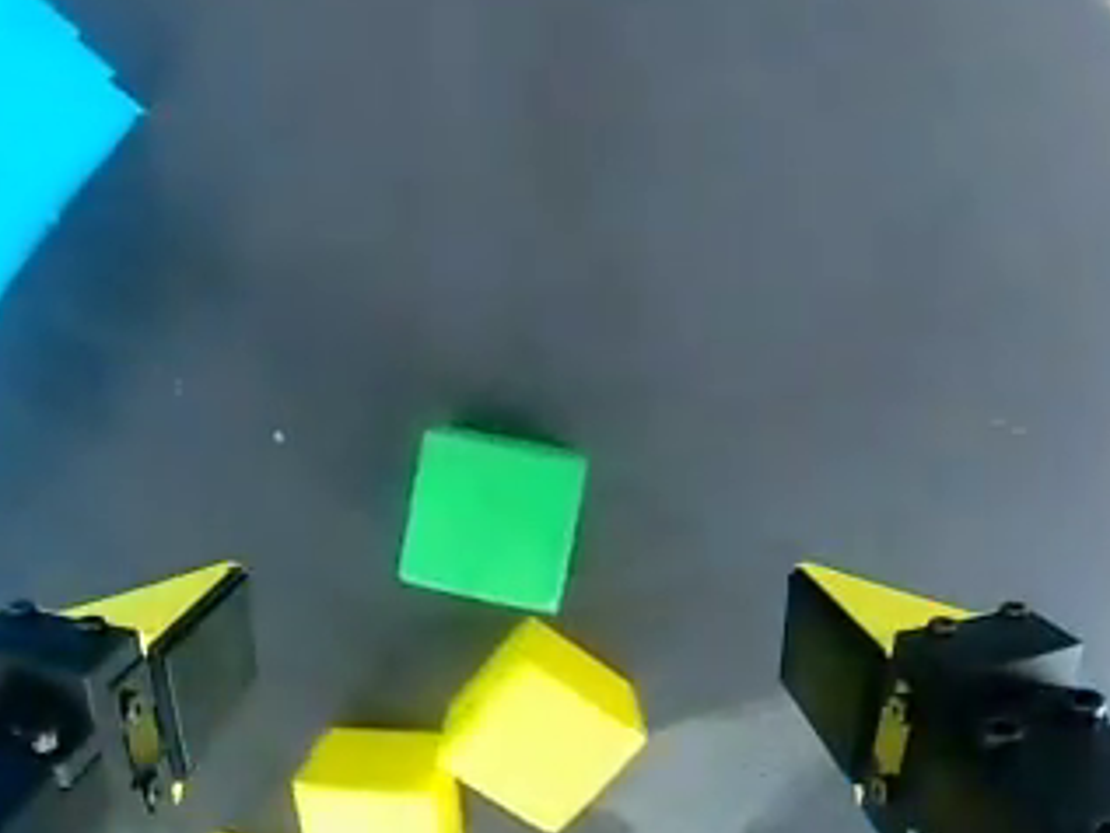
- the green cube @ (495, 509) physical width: 2.9 centimeters
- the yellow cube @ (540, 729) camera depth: 12.1 centimeters
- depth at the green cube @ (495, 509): 12.9 centimeters
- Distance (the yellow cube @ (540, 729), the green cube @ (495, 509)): 4.3 centimeters
